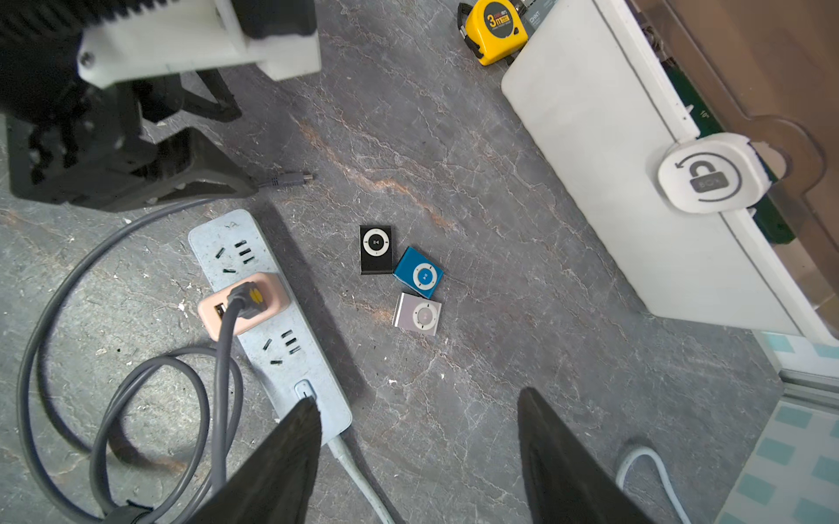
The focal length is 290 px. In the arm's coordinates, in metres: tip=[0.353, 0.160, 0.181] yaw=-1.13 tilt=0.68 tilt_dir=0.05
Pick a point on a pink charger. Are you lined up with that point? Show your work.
Pink charger: pixel (267, 300)
Going straight down, the gripper lands at: (357, 347)
Offset right in the picture ≈ -0.062 m
Offset up in the picture ≈ 0.037 m
Picture right, in the arm's axes = (cos(yaw), sin(yaw)) = (cos(-1.13), sin(-1.13)) = (0.427, -0.904)
Picture up, in the arm's axes = (-sin(yaw), cos(yaw)) = (0.904, 0.427)
Move = offset right × picture right + offset up × picture up = -0.062 × (0.427, -0.904) + 0.037 × (0.904, 0.427) = (0.007, 0.072) m
New position = tip + move = (0.353, 0.160) + (0.007, 0.072) = (0.360, 0.232) m
Distance to move = √(0.007² + 0.072²) = 0.072 m
Lined up (within 0.02 m)? 0.072 ≥ 0.02, so no
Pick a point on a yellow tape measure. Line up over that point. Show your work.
Yellow tape measure: pixel (498, 29)
Going straight down, the gripper lands at: (357, 347)
Offset right in the picture ≈ 0.128 m
Offset up in the picture ≈ 0.291 m
Picture right, in the arm's axes = (cos(yaw), sin(yaw)) = (cos(-1.13), sin(-1.13)) = (0.427, -0.904)
Picture up, in the arm's axes = (-sin(yaw), cos(yaw)) = (0.904, 0.427)
Move = offset right × picture right + offset up × picture up = 0.128 × (0.427, -0.904) + 0.291 × (0.904, 0.427) = (0.318, 0.009) m
New position = tip + move = (0.353, 0.160) + (0.318, 0.009) = (0.671, 0.169) m
Distance to move = √(0.318² + 0.009²) = 0.318 m
Already lined up (within 0.02 m)? 0.318 ≥ 0.02, so no
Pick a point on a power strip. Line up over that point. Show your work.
Power strip: pixel (227, 240)
Going straight down, the gripper lands at: (357, 347)
Offset right in the picture ≈ -0.099 m
Offset up in the picture ≈ 0.076 m
Picture right, in the arm's axes = (cos(yaw), sin(yaw)) = (cos(-1.13), sin(-1.13)) = (0.427, -0.904)
Picture up, in the arm's axes = (-sin(yaw), cos(yaw)) = (0.904, 0.427)
Move = offset right × picture right + offset up × picture up = -0.099 × (0.427, -0.904) + 0.076 × (0.904, 0.427) = (0.026, 0.122) m
New position = tip + move = (0.353, 0.160) + (0.026, 0.122) = (0.379, 0.282) m
Distance to move = √(0.026² + 0.122²) = 0.125 m
Already lined up (within 0.02 m)? 0.125 ≥ 0.02, so no
